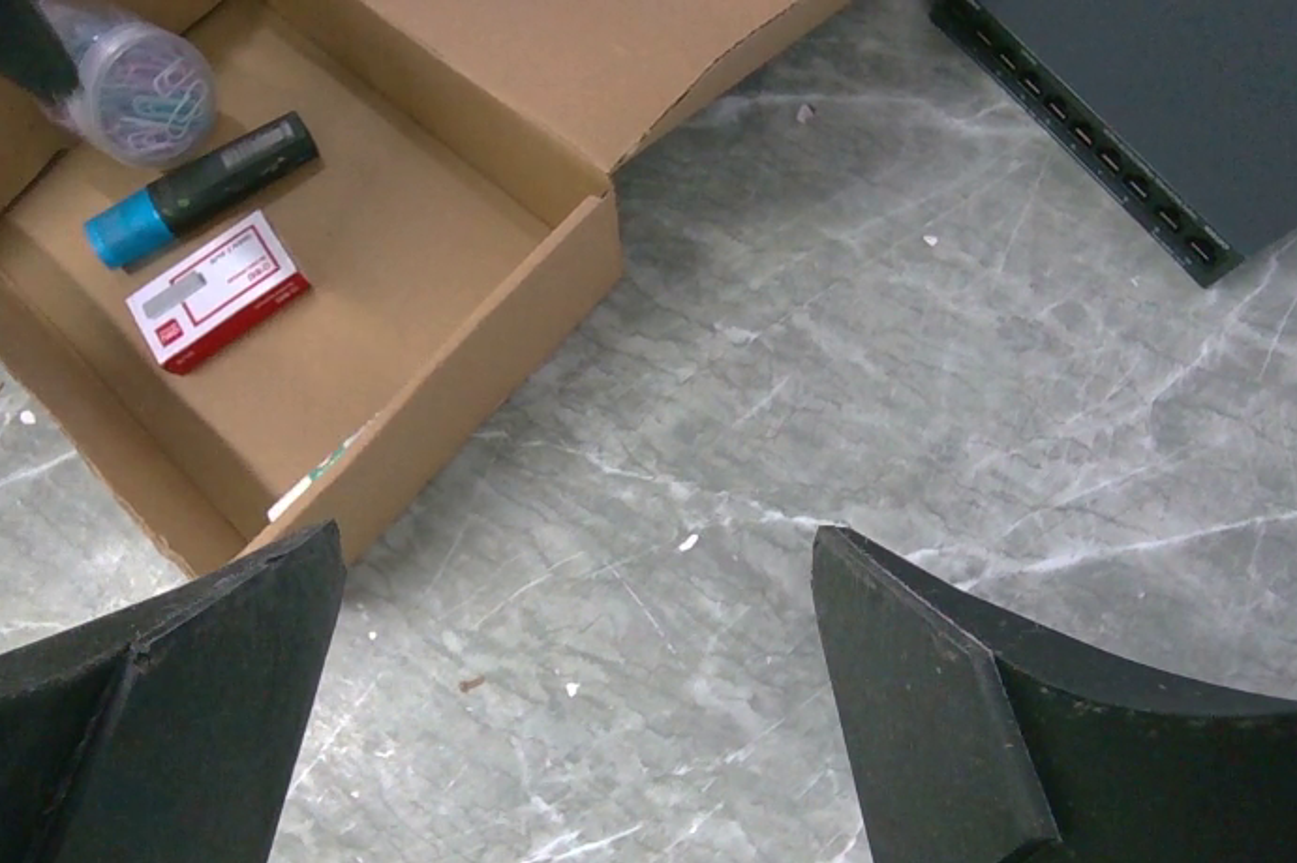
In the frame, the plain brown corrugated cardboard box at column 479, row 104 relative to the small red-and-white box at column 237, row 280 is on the right.
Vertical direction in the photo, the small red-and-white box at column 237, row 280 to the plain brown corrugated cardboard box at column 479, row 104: up.
